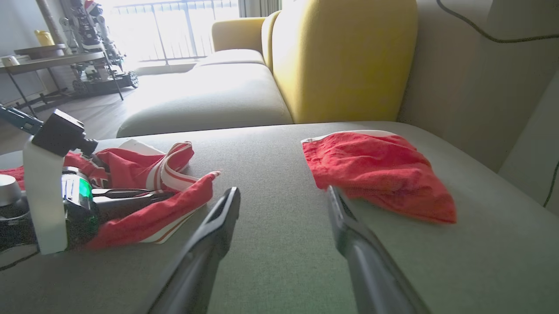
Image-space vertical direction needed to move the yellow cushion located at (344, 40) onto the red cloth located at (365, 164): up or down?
down
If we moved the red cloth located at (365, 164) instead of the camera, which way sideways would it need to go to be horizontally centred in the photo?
left
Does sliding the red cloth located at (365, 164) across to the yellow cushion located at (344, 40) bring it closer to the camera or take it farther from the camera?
farther
